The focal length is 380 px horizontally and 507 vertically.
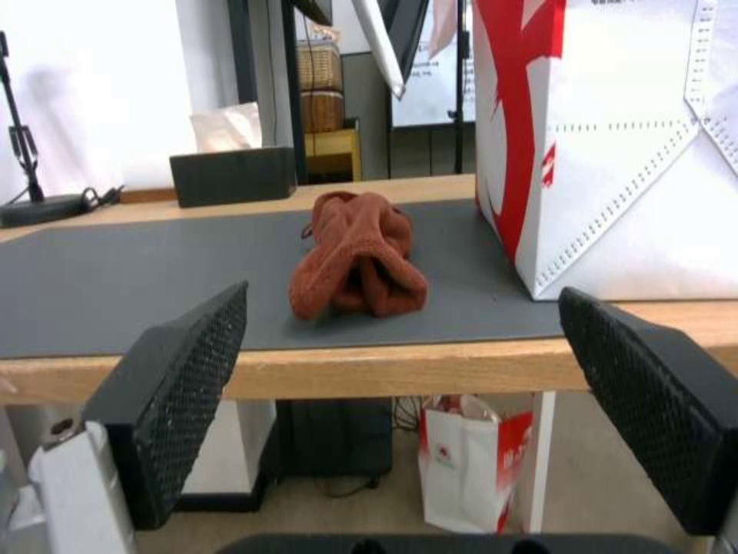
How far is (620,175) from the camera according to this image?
25.3 cm

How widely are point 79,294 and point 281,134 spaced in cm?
97.9

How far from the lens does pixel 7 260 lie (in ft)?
1.711

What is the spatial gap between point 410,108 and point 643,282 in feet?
7.264

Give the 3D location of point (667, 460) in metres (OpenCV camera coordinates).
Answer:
(0.065, 0.030, 0.081)

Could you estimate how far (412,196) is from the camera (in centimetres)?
65.9

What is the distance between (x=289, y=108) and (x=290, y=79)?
92mm

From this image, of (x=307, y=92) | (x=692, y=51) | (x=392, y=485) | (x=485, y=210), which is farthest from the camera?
(x=307, y=92)

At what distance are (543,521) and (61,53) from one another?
152.7 cm

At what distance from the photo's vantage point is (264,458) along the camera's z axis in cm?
119.5

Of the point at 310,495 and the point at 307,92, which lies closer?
the point at 310,495

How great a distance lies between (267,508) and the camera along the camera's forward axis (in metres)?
1.124

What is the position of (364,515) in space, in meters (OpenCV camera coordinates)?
(-0.015, 0.505, 1.060)

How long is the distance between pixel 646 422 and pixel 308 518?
44.64 inches

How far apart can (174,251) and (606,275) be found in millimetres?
479

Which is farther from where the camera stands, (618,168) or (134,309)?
(134,309)

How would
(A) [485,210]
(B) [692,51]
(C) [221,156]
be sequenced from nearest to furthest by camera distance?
(B) [692,51] → (A) [485,210] → (C) [221,156]

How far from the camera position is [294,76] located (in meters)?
1.372

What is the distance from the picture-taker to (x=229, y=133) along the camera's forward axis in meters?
0.744

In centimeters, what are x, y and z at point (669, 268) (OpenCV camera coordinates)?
(21.3, -0.5, 26.4)

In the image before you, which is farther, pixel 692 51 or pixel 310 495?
pixel 310 495

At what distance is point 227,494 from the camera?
1.122m

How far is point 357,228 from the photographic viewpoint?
0.273m
